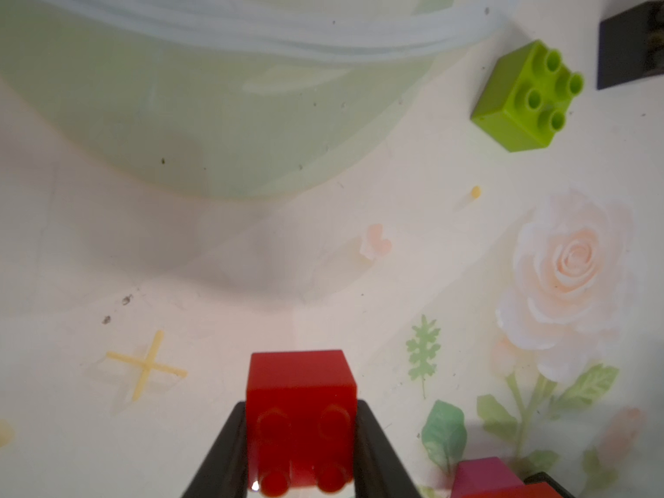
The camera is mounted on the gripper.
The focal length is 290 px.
Operator: Check the distance from my fingertips to the square red brick at pixel [301, 393].
Robot: 2.4 centimetres
Operator: how far is the black brick at pixel [646, 45] off the gripper centerline, left or right?
Robot: 16.7 centimetres right
Operator: Am I supposed to move up or down in my camera frame to point at the lime-green brick at pixel [528, 102]?
Robot: up
Operator: Please report the left/right offset of the lime-green brick at pixel [528, 102] from the gripper.
Robot: 10.3 centimetres right
